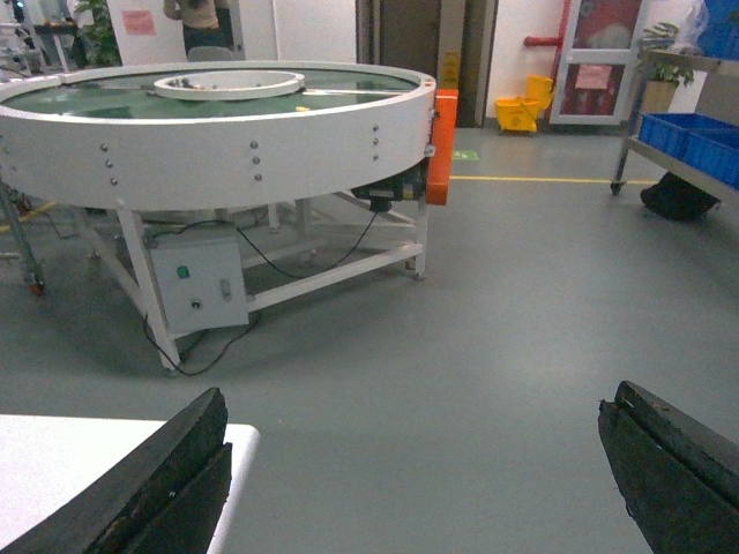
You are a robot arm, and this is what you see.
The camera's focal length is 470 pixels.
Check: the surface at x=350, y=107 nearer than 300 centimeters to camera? yep
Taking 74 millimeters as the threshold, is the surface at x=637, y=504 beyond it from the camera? yep
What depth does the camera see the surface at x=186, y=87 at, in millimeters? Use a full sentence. Seen from the camera, the surface at x=186, y=87 lies at a depth of 2020 millimeters.
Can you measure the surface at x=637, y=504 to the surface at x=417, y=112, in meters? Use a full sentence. The real-world distance between the surface at x=637, y=504 and the surface at x=417, y=112 is approximately 1.63 meters.
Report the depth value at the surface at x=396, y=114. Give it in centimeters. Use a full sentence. From the lens, the surface at x=396, y=114 is about 148 centimeters away.
